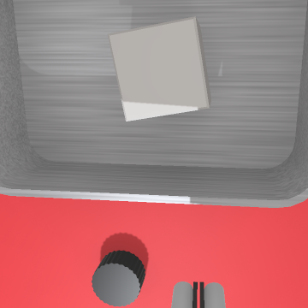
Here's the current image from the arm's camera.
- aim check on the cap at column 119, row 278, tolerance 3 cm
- nope
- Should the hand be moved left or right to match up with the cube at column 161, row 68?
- left
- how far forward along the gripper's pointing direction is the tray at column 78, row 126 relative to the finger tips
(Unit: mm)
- approximately 56 mm
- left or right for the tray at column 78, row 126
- left
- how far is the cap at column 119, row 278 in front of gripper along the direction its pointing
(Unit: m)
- approximately 0.04 m
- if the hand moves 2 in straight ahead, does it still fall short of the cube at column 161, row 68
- nope
